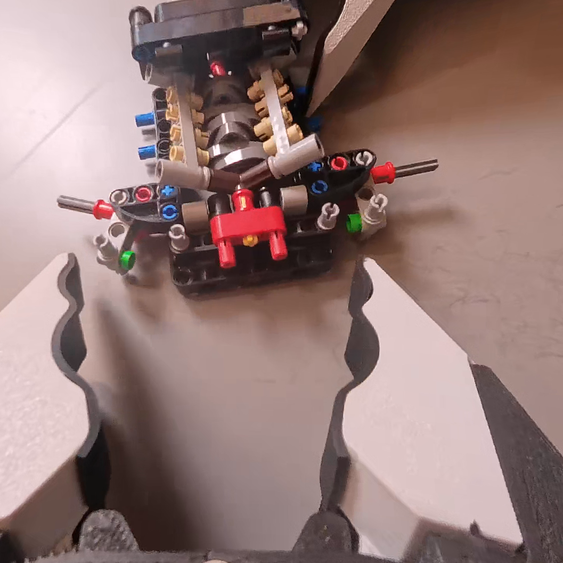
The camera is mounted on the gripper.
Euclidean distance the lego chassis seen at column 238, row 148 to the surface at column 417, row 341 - 8.3 centimetres
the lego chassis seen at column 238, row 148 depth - 14.1 centimetres
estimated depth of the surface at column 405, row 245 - 16.5 centimetres
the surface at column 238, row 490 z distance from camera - 13.3 centimetres
